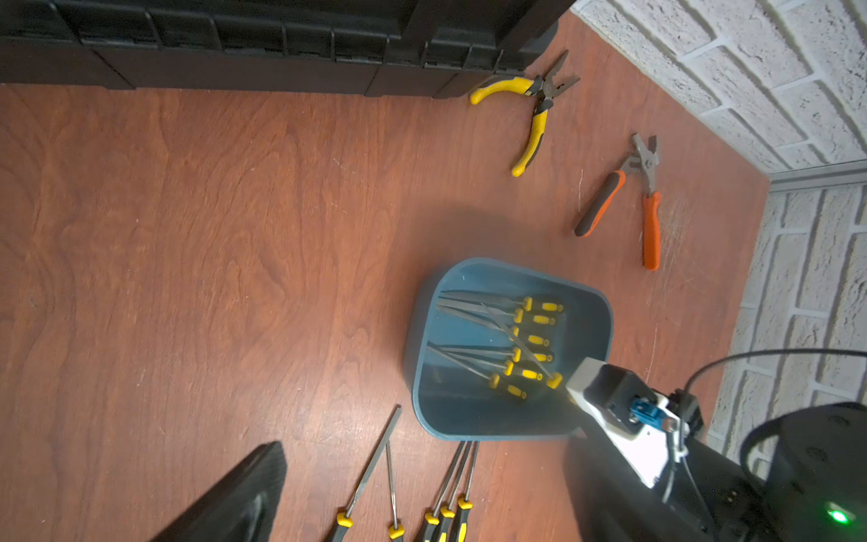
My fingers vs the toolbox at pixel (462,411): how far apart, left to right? Right by 3.8 cm
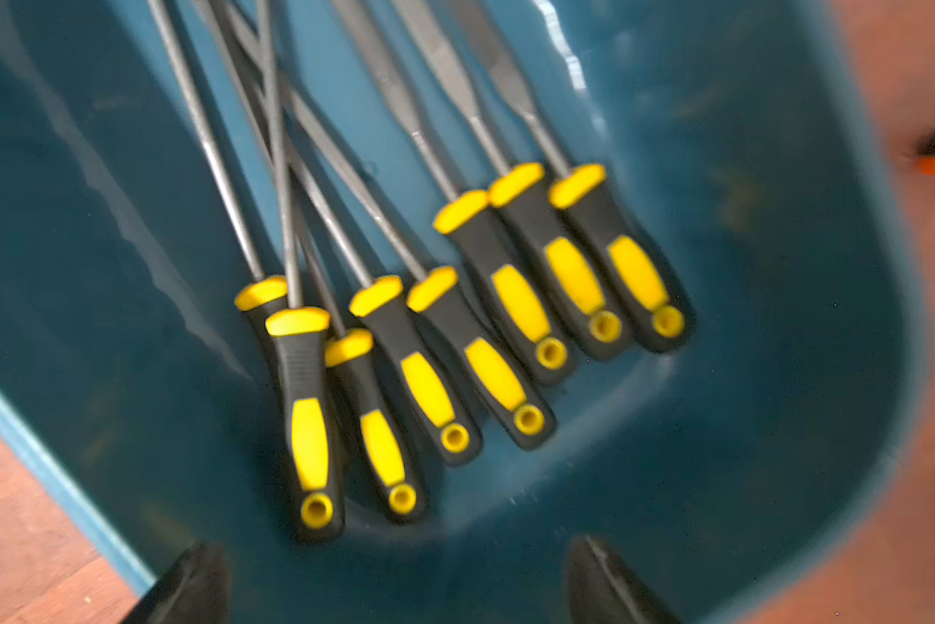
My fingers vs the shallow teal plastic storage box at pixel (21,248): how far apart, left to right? Left by 8.2 cm
